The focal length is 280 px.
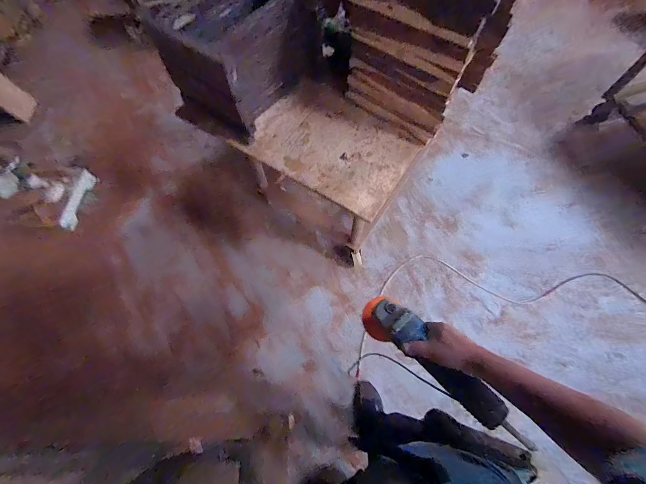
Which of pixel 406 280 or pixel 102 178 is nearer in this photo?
pixel 406 280

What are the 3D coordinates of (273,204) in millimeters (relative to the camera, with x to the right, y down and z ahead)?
(-268, -203, 1552)

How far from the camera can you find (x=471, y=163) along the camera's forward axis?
5.631 ft

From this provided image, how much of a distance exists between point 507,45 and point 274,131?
186.6 centimetres

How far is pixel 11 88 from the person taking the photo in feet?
6.093

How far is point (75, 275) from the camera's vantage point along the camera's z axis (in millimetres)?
1623

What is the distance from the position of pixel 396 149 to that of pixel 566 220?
4.172 ft

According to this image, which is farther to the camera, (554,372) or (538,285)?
(538,285)

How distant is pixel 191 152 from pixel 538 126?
2.266 metres

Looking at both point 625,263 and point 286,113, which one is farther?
point 625,263

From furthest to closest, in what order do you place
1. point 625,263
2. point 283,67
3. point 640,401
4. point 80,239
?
point 80,239 > point 625,263 > point 640,401 > point 283,67

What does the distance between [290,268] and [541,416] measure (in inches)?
47.14

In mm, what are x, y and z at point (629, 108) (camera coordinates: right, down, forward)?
(1911, -829, 1774)

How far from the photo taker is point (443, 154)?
1.720 m

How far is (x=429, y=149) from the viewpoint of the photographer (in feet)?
5.569

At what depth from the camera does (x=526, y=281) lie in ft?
4.675

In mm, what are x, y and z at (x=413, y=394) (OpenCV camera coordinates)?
(388, 657, 1226)

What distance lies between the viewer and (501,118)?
5.889 feet

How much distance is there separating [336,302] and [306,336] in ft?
0.713

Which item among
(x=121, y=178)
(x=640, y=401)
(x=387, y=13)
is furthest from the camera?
(x=121, y=178)

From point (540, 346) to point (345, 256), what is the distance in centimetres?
97.7

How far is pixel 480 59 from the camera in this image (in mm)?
903

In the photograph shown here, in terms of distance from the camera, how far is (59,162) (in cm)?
156.7
